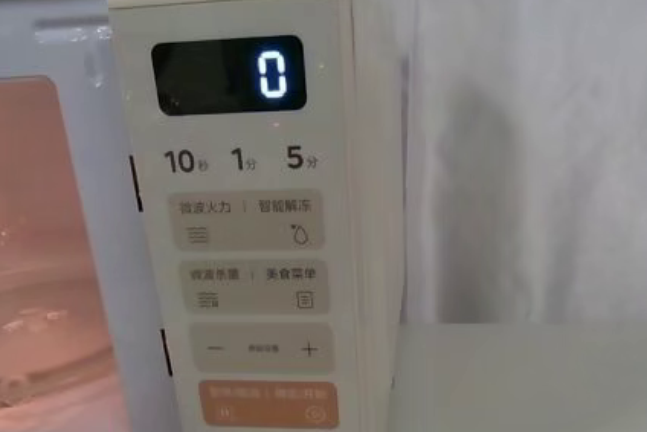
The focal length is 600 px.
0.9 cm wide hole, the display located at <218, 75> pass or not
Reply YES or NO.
NO
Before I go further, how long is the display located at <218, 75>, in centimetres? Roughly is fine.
5
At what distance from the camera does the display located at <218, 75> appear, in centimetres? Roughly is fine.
20
